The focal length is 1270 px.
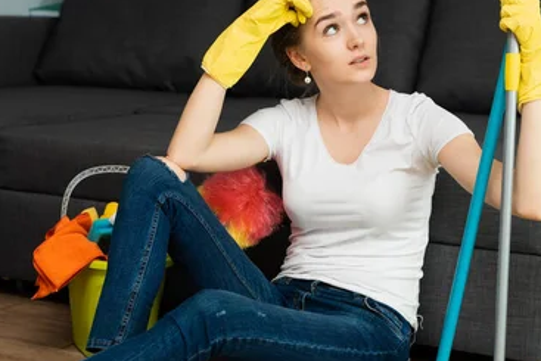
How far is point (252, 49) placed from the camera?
7.13 feet

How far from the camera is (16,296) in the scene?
2.92 metres

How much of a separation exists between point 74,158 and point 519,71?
1.18 metres

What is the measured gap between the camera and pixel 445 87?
132 inches

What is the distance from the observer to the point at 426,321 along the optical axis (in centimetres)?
241

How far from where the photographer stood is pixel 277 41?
2246mm

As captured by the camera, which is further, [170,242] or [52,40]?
[52,40]

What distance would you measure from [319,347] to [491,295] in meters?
0.51

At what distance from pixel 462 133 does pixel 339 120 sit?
241mm

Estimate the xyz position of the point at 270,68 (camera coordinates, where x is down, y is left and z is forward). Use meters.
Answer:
(-0.32, 0.00, 3.59)

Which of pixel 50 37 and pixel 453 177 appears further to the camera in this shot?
pixel 50 37

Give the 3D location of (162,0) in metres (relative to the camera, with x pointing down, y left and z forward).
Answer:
(-0.54, 0.33, 3.85)

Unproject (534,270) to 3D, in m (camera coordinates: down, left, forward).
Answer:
(0.16, -0.48, 2.33)

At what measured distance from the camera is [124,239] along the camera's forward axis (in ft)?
6.79

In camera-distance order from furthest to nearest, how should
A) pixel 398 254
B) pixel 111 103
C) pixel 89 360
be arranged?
pixel 111 103 → pixel 398 254 → pixel 89 360

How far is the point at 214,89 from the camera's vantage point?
7.13 feet

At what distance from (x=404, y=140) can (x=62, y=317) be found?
39.0 inches

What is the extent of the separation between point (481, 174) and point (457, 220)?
454 mm

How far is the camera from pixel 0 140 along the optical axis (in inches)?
113

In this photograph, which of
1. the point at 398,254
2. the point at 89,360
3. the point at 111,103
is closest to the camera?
the point at 89,360

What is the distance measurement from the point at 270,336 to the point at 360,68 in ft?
1.58

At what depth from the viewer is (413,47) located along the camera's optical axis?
3.48 metres
